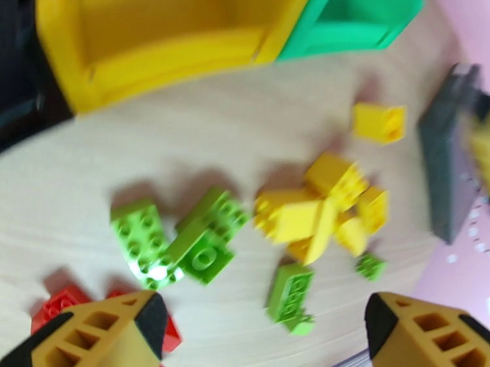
If the arm picks up objects in order from the left of the image to the right, which does it grab first, the green lego at column 136, row 223 or the green brick at column 293, row 277?
Answer:
The green lego
To carry something from the green brick at column 293, row 277 over to the green lego at column 136, row 223, which direction in the camera image does the arm travel, left or right?
Answer:
Left
